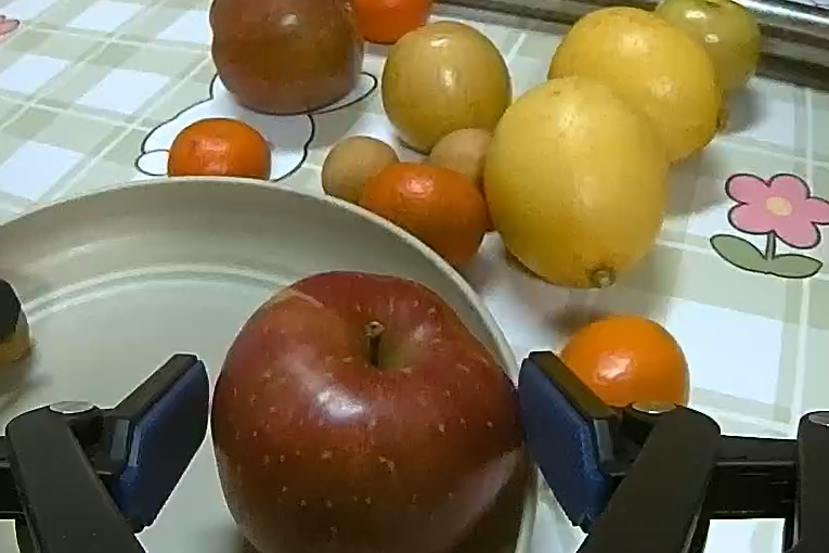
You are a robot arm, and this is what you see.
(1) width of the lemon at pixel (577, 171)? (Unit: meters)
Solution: around 0.056 m
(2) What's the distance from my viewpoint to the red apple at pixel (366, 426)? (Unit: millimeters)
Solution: around 118 mm
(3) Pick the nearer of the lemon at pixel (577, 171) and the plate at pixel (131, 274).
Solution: the lemon
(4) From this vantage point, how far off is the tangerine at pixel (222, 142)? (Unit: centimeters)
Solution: around 27.3 cm
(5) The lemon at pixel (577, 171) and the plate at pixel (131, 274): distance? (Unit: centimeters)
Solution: around 13.8 cm
